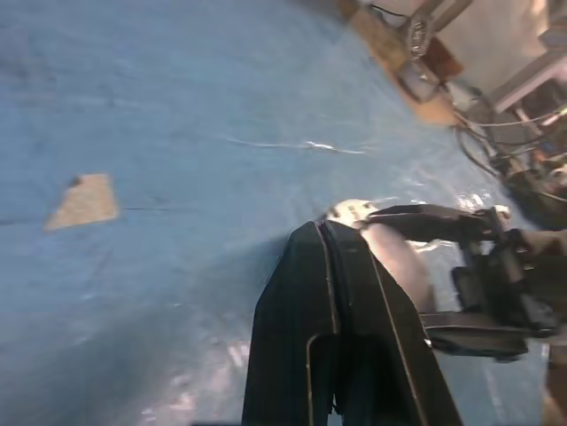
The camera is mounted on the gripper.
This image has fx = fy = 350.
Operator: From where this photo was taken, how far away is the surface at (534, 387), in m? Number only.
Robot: 0.344
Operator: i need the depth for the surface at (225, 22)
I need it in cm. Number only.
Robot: 34.7
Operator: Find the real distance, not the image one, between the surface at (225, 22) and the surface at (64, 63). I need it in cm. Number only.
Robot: 20.3
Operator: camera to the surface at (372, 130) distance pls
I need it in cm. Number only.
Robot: 44.5
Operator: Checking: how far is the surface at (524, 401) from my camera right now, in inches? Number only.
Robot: 12.5
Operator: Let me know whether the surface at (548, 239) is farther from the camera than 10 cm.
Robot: yes
